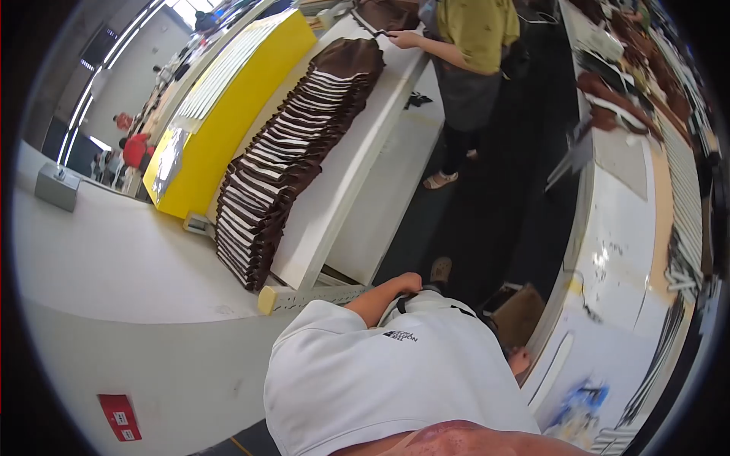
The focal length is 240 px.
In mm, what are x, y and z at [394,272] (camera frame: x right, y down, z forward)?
(135, 297, 1318)

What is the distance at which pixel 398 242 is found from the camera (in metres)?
1.332

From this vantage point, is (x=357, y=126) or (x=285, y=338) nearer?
(x=285, y=338)

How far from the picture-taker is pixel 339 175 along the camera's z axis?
2.247 feet

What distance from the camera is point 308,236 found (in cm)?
66.2

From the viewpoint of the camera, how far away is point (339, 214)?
26.92 inches

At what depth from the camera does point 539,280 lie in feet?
4.519

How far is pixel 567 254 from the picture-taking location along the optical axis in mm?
601

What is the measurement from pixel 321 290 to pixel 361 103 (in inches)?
24.84

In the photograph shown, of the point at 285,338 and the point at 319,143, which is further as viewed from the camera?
the point at 319,143

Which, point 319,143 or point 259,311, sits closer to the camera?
point 259,311

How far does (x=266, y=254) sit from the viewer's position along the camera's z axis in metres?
0.629

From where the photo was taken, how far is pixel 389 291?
0.574m

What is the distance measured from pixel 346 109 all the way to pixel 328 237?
390mm

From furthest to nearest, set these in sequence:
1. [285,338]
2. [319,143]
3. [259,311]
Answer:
1. [319,143]
2. [259,311]
3. [285,338]

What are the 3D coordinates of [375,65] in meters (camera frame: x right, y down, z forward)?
(0.015, -0.524, 0.666)

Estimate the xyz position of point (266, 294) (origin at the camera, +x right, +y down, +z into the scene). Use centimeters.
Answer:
(-26.9, 19.1, 53.8)

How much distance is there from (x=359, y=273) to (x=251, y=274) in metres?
0.681

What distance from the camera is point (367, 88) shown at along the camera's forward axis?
2.219 ft

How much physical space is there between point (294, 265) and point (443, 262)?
89.9 centimetres

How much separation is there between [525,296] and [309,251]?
84.8 cm

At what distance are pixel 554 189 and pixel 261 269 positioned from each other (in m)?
1.580

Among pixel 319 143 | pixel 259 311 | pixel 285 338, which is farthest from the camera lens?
pixel 319 143
